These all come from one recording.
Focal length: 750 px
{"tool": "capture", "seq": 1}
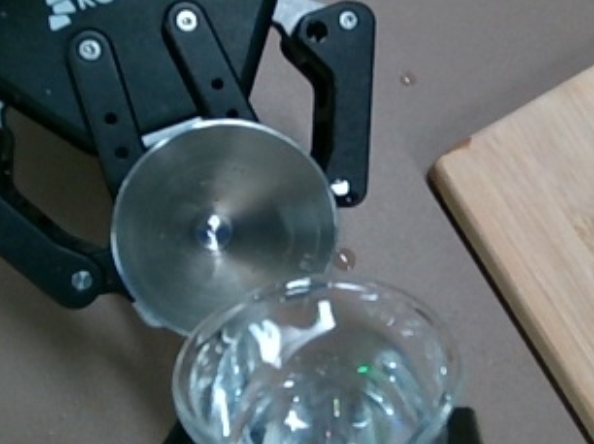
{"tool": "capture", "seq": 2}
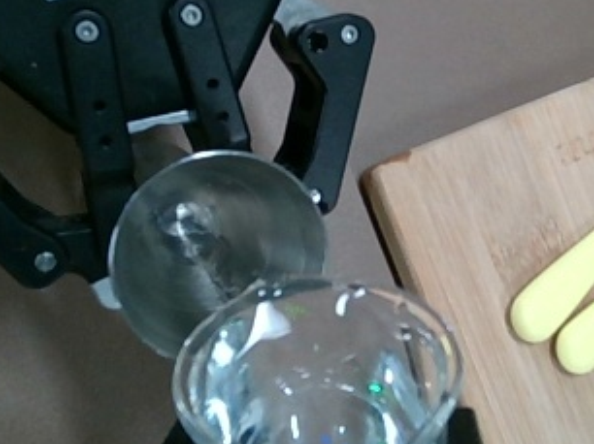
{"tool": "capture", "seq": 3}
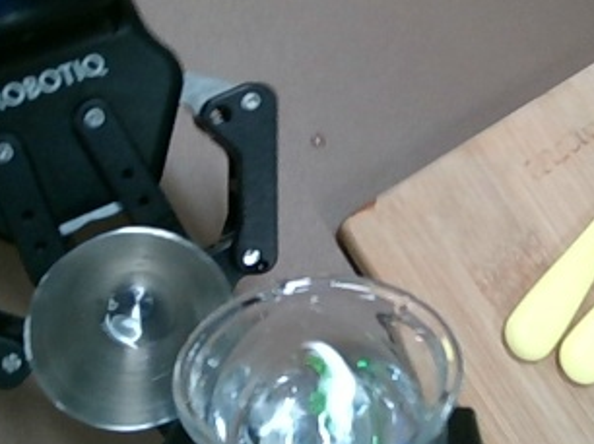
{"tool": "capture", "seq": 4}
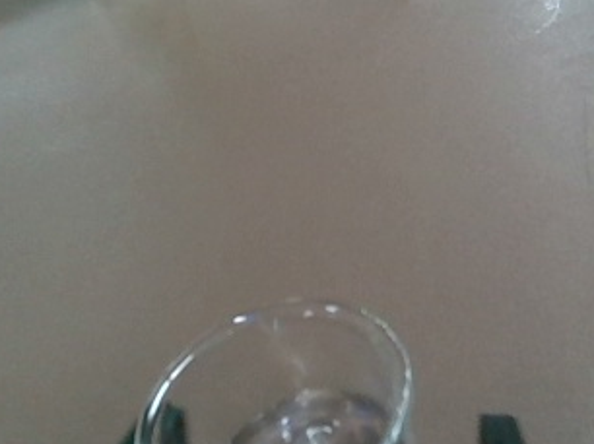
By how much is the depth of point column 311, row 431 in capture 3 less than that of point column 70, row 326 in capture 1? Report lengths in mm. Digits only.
144
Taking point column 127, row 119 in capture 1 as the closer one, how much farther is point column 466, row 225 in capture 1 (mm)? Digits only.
115
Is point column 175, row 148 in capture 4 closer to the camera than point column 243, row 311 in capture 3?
no
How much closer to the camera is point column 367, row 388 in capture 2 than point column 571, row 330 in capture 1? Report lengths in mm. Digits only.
131
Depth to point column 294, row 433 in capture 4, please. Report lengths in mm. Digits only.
159
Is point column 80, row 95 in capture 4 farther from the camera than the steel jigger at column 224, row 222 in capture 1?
yes
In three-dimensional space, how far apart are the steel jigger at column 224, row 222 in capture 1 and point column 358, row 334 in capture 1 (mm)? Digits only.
42
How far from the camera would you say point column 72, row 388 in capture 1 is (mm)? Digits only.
284
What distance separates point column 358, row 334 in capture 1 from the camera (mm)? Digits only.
155
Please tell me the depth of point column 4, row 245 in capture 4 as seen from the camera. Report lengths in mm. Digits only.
307
